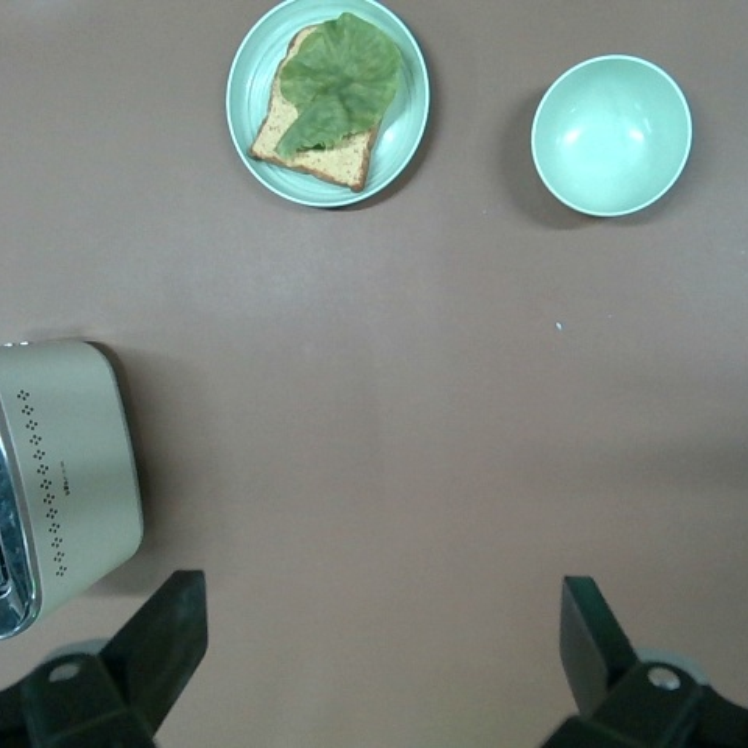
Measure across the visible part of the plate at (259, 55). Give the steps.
Physical size ≈ 19.8 cm
Edges: (226, 103), (429, 103)
Size in pixels = 429 - 226 = 203 px
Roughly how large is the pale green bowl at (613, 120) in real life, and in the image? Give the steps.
Physical size ≈ 13.6 cm
Edges: (556, 80), (666, 190)
Size in pixels = √((666 - 556)² + (190 - 80)²) = 156 px
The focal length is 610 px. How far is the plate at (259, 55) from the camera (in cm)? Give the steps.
Distance from the camera = focal length × physical size / size in pixels = 610 × 19.8 / 203 = 59.5 cm
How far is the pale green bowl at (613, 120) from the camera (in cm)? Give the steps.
Distance from the camera = focal length × physical size / size in pixels = 610 × 13.6 / 156 = 53.2 cm
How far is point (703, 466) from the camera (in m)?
0.595
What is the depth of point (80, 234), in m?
0.640
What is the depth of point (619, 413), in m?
0.599
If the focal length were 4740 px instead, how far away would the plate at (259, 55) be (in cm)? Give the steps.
Distance from the camera = focal length × physical size / size in pixels = 4740 × 19.8 / 203 = 462.3 cm
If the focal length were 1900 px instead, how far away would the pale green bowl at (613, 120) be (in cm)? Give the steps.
Distance from the camera = focal length × physical size / size in pixels = 1900 × 13.6 / 156 = 165.6 cm
